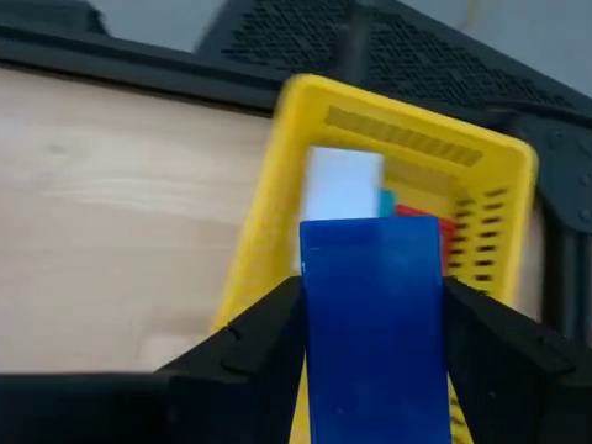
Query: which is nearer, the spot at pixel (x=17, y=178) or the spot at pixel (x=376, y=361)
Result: spot at pixel (x=376, y=361)
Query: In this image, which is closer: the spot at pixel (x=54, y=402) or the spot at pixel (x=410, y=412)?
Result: spot at pixel (x=54, y=402)
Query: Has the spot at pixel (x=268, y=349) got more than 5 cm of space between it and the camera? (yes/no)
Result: Yes.
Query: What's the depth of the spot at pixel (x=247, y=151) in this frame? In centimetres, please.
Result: 22.5
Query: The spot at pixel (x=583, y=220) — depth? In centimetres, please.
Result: 20.0
